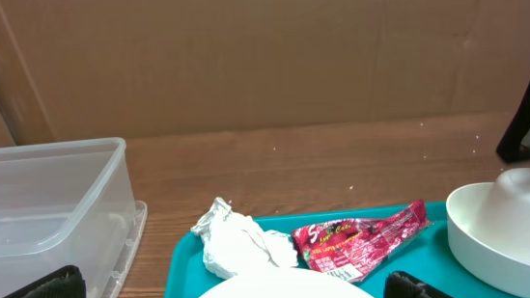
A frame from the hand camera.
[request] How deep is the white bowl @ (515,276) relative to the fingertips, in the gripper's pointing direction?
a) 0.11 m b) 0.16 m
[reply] a
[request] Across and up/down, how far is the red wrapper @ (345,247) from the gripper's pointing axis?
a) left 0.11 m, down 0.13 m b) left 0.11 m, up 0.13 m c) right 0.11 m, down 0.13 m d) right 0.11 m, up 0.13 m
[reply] c
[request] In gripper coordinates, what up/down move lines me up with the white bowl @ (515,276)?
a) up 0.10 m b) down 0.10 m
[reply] b
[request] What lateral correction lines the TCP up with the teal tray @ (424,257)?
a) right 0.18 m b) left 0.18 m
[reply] a
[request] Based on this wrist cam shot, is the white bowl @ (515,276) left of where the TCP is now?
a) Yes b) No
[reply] b
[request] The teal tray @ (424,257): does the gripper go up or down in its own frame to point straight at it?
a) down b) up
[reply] a
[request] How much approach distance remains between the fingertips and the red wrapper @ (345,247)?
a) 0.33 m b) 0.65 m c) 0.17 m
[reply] c
